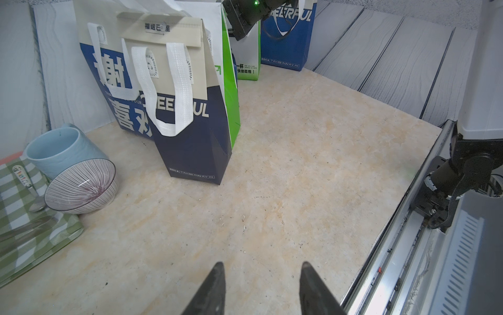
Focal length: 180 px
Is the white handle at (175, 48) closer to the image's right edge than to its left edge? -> no
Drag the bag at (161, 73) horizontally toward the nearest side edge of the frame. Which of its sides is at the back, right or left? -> right
